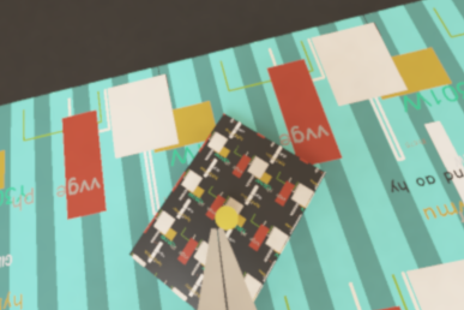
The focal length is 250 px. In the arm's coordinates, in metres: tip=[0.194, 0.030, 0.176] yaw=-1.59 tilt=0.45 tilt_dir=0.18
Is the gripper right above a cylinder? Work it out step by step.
Cylinder: pixel (227, 218)
Going straight down, the gripper lands at: (220, 224)
Offset right in the picture ≈ 0.007 m
Offset up in the picture ≈ 0.008 m
Picture right, in the arm's axes = (cos(yaw), sin(yaw)) = (cos(-1.59), sin(-1.59)) = (-0.019, -1.000)
Picture up, in the arm's axes = (-sin(yaw), cos(yaw)) = (1.000, -0.019)
Move = offset right · picture right + offset up · picture up = 0.007 · (-0.019, -1.000) + 0.008 · (1.000, -0.019) = (0.008, -0.007) m
Goal = tip + move = (0.194, 0.030) + (0.008, -0.007) = (0.202, 0.023) m
Distance to move = √(0.008² + (-0.007)²) = 0.011 m
Lined up (within 0.02 m)? 0.011 < 0.02, so yes
